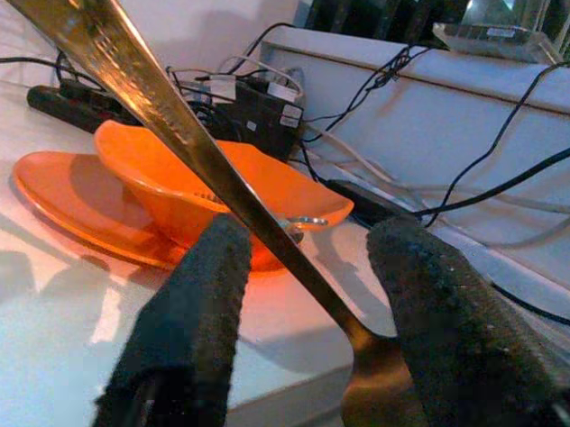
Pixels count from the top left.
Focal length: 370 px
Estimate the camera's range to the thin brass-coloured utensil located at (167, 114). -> 9 cm
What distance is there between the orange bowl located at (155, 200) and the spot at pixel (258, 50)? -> 61 cm
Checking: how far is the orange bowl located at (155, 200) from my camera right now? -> 21 cm
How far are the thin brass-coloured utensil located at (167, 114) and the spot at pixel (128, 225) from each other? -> 20 cm
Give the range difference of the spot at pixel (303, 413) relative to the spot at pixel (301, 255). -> 8 cm
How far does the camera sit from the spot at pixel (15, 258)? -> 20 cm
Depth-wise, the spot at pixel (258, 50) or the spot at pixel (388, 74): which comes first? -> the spot at pixel (388, 74)
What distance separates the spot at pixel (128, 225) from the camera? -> 26 cm
